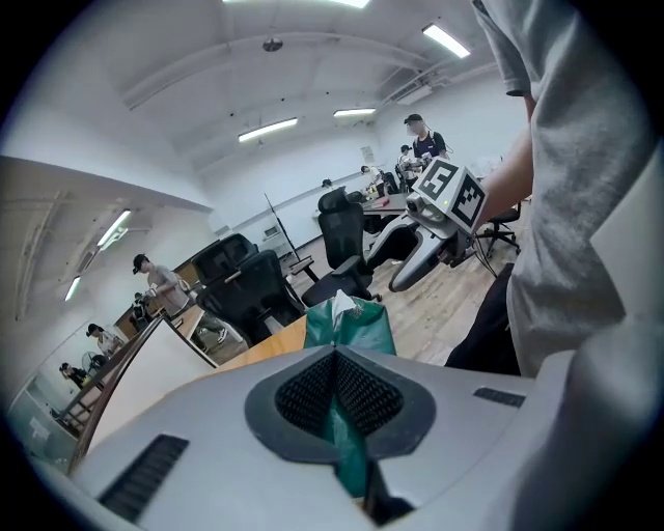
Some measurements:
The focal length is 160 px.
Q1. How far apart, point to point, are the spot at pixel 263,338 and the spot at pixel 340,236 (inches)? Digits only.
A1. 40

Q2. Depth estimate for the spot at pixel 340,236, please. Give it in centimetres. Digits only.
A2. 133

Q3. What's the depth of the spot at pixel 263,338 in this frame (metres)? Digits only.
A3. 0.99

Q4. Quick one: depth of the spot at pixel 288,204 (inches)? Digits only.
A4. 160

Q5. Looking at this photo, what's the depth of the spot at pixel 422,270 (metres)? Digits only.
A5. 0.20

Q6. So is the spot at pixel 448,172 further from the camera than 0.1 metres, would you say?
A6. yep

